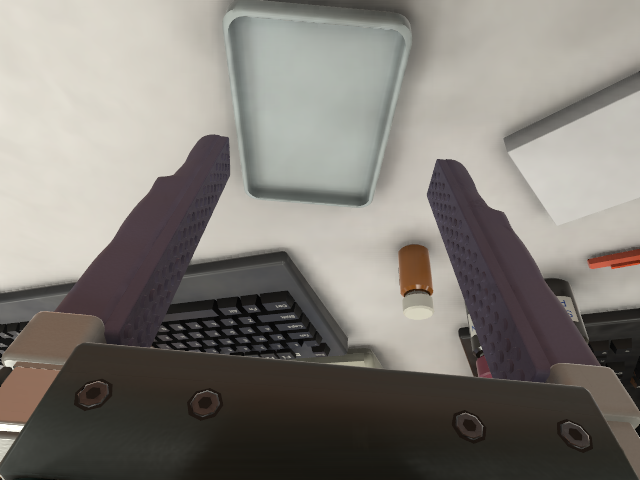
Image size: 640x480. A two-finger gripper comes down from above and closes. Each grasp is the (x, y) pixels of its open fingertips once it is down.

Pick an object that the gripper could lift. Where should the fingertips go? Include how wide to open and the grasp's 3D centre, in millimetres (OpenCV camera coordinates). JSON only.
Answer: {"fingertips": [[382, 275], [447, 270]], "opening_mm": 44, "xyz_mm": [66, 23, 285]}

